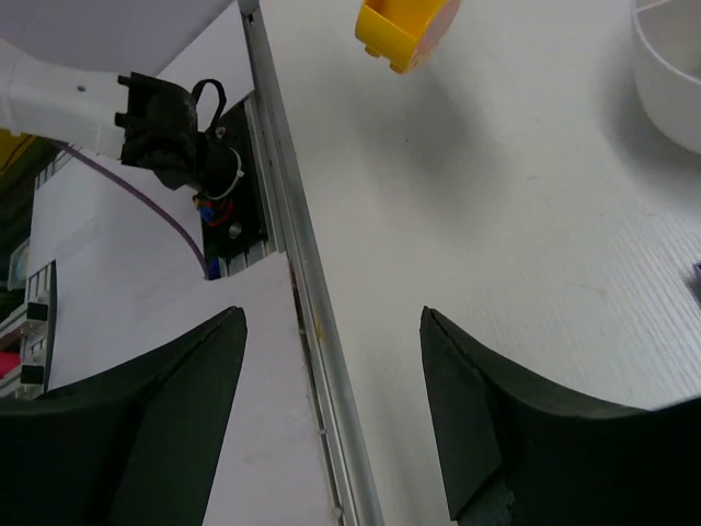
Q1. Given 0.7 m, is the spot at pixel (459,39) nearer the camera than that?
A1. Yes.

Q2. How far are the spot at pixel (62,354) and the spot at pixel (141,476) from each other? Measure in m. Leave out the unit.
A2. 0.733

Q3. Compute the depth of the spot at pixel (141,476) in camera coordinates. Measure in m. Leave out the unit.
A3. 0.076

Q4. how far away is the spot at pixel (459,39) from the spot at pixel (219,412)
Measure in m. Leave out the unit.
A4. 0.400

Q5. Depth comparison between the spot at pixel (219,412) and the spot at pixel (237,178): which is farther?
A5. spot at pixel (237,178)

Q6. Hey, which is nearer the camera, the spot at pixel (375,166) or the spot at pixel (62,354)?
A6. spot at pixel (375,166)

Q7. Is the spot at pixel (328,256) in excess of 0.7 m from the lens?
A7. No.

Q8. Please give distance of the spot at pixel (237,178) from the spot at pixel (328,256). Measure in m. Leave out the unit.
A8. 0.165

